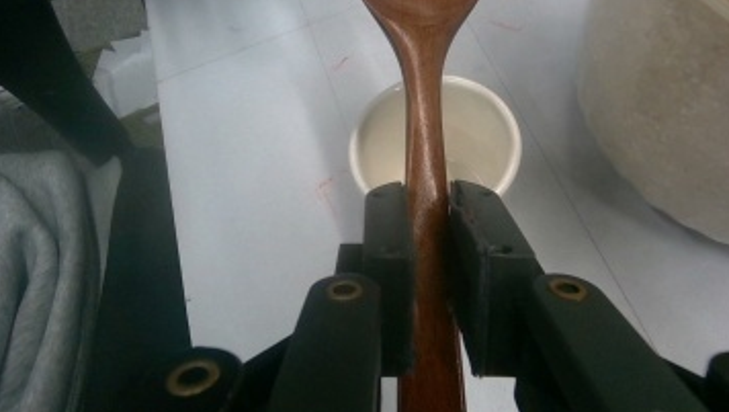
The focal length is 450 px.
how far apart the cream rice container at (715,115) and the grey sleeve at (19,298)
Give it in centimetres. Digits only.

36.5

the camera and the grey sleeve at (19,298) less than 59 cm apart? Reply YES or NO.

YES

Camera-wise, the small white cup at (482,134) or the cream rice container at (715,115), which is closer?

cream rice container

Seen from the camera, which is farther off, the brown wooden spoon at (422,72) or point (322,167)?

point (322,167)

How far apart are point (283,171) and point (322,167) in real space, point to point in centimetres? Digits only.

2.2

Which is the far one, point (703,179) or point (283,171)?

point (283,171)

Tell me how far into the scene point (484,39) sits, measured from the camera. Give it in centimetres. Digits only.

26.0

